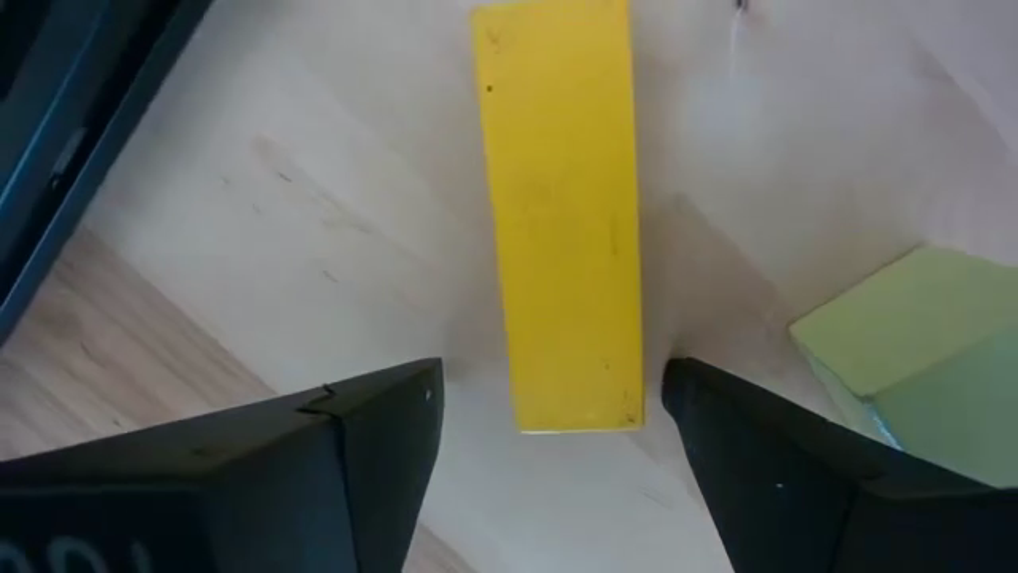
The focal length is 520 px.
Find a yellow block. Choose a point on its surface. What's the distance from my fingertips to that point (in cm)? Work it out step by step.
Where the fingertips would meet: pixel (561, 382), depth ~ 11.0 cm
Yellow block: pixel (552, 42), depth ~ 7.9 cm
Forward = object depth - fingertip depth = 7.9 - 11.0 = -3.1 cm
Right of the fingertips ~ -0.4 cm
Down from the fingertips ~ -5.7 cm
Straight-line distance = sqrt(forward**2 + right**2 + down**2) = sqrt((-3.1)**2 + (-0.4)**2 + (-5.7)**2) = 6.5 cm
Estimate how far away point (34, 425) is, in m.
0.129
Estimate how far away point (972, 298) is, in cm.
7.6
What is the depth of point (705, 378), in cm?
9.3
